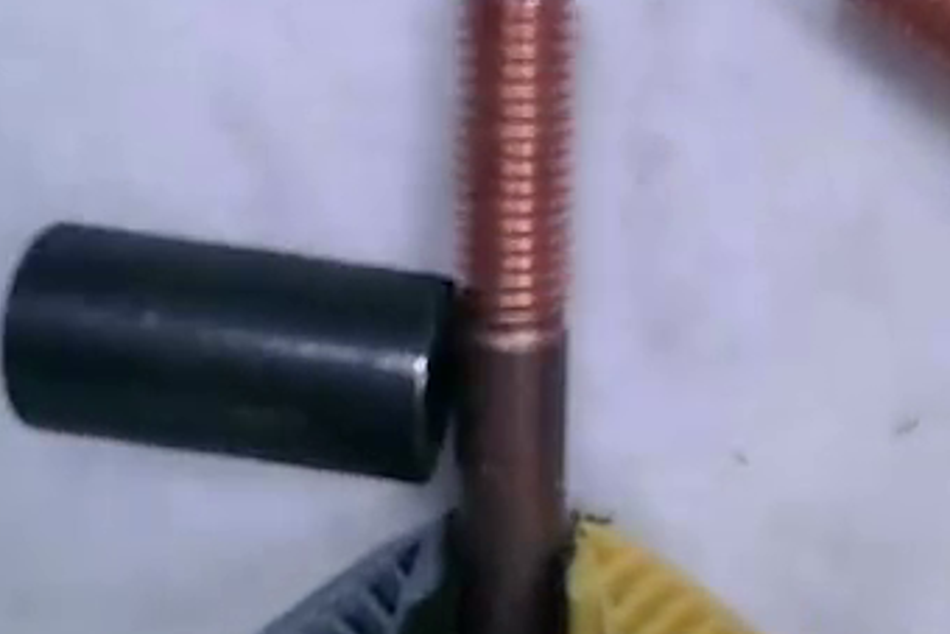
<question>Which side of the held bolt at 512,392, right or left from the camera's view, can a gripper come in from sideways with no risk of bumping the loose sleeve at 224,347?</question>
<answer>Right</answer>
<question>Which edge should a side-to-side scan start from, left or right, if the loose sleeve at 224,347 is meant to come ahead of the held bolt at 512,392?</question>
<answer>Left</answer>
